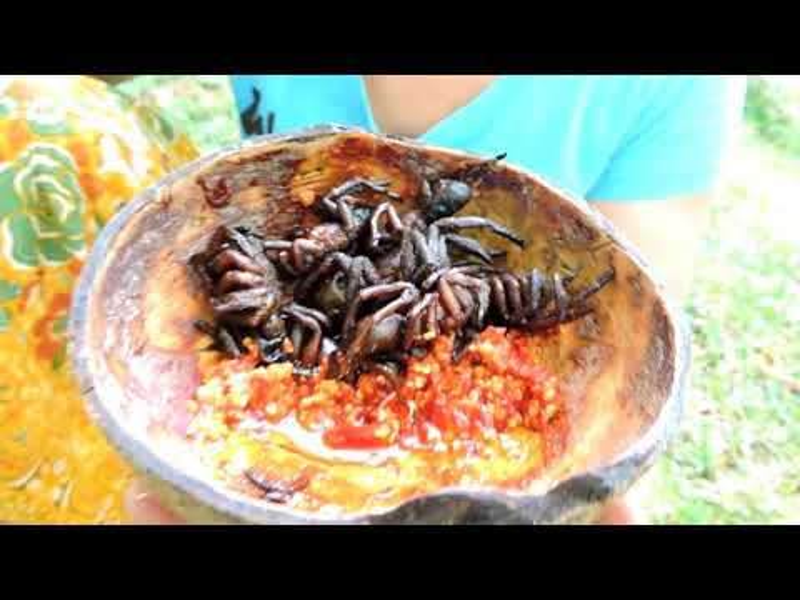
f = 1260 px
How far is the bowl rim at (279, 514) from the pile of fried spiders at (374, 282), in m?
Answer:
~0.087 metres.
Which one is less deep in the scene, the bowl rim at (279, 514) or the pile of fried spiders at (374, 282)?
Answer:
The bowl rim.
